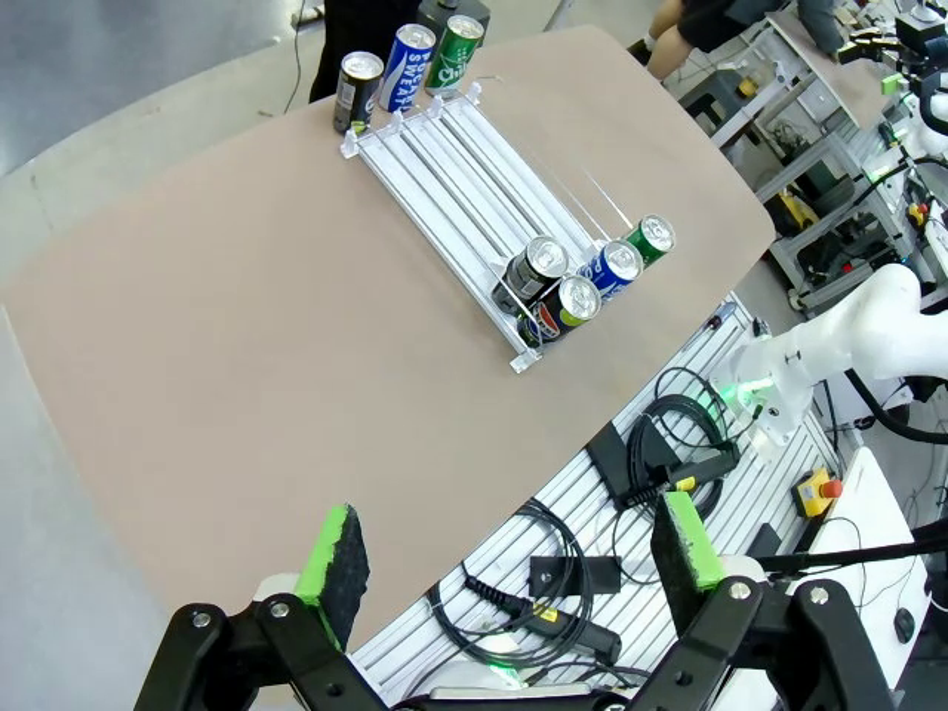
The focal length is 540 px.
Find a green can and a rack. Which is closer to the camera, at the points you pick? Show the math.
Green can: at (653, 237), depth ≈ 61.0 cm
Rack: at (465, 185), depth ≈ 70.9 cm
Comparison: 61.0 < 70.9
Answer: green can
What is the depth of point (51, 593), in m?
1.01
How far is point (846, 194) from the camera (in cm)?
210.4
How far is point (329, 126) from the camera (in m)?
0.67
